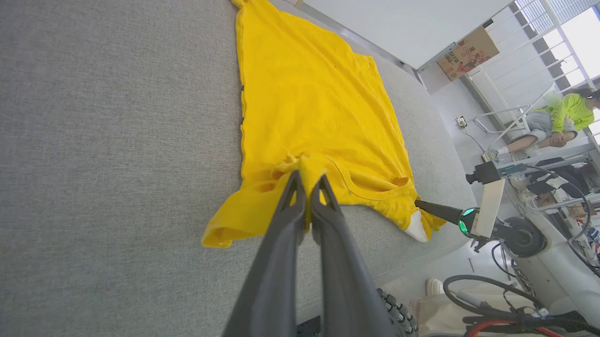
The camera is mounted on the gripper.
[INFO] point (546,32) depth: 89 inches
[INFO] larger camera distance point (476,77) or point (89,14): point (476,77)
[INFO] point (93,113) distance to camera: 7 inches
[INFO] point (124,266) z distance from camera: 6 inches
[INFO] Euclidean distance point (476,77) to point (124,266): 145 inches
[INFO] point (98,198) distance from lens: 6 inches
